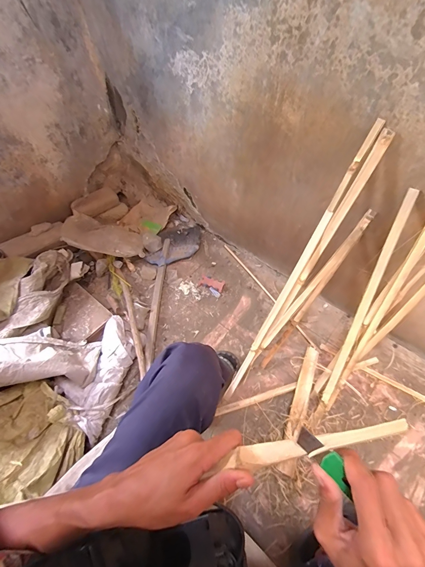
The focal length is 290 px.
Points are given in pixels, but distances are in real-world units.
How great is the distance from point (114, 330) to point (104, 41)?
99.3 centimetres

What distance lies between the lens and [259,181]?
0.989 m

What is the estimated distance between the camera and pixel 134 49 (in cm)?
93.4

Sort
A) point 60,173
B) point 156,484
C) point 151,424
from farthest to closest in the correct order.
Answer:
point 60,173
point 151,424
point 156,484

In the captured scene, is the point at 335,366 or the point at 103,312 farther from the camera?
the point at 103,312

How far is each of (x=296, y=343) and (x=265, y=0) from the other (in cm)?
95.8

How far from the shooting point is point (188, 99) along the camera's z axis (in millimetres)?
941

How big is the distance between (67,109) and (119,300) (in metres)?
0.756

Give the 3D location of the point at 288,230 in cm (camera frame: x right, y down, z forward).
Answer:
(27.4, -19.3, 104.7)

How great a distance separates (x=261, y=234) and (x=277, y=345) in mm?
448

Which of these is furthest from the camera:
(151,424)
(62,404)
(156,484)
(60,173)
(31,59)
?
(60,173)

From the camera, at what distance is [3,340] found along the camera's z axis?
93.4 cm

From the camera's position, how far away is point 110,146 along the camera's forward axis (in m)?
1.299

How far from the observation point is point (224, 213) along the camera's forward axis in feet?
3.995

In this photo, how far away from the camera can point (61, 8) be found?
92.6 cm

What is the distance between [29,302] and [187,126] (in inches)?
32.67

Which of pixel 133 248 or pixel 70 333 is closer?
pixel 70 333

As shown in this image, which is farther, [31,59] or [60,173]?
[60,173]

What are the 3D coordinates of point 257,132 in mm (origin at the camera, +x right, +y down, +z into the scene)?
(133, -450, 861)

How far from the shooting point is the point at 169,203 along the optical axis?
4.682 ft

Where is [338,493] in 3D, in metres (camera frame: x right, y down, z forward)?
(0.115, 0.192, 0.265)

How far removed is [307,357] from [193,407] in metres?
0.627

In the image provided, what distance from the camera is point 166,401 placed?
0.459 meters
